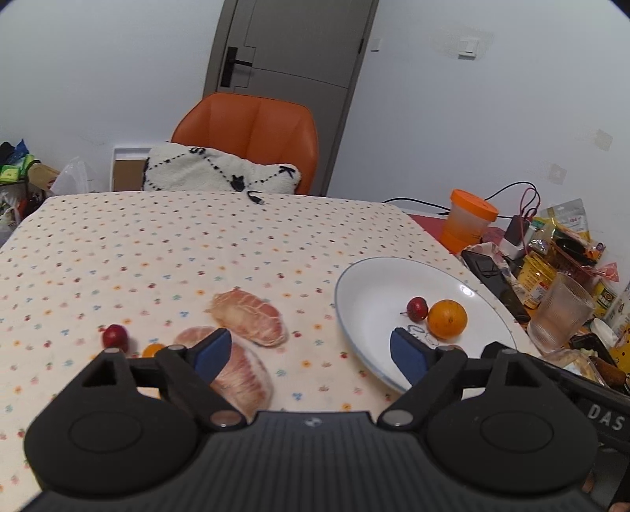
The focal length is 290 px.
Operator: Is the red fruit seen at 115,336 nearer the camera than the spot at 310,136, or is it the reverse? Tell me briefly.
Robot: the red fruit seen at 115,336
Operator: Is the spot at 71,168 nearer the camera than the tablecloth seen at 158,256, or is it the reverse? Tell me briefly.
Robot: the tablecloth seen at 158,256
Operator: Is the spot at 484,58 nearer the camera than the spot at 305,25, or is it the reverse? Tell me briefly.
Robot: the spot at 484,58
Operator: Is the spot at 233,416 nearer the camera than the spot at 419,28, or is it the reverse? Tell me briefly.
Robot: the spot at 233,416
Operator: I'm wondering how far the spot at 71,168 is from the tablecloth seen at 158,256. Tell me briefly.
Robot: Around 135.4 centimeters, point to point.
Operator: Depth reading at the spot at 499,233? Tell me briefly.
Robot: About 74.4 centimeters.
